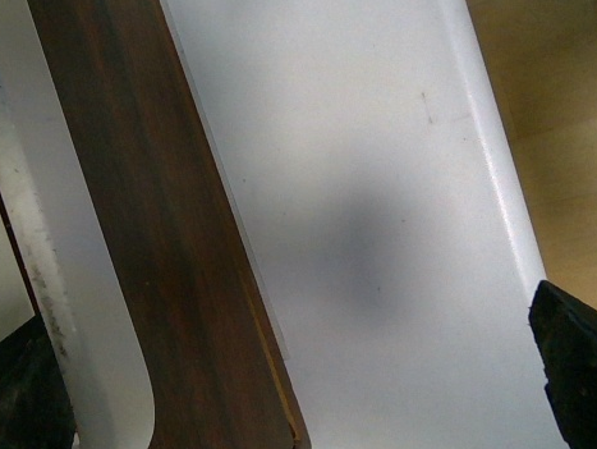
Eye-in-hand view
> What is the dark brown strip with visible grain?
A wood or wood-look strip
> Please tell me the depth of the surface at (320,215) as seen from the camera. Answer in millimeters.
252 mm
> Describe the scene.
A close-up view shows a smooth, pale panel with a few small marks, running diagonally beside a dark brown wood-grain strip. A pale, round-ended piece with scuffs lies at the left, and a lighter tan wood-look surface shows at the right. Black gripper tips are visible at the lower left and right.
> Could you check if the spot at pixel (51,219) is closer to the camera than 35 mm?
No
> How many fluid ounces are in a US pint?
16 US fluid ounces
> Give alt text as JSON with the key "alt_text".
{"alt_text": "Close-up of a smooth pale panel beside a dark brown wood-grain strip, with black gripper tips at the lower corners"}
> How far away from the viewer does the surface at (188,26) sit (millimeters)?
252 mm
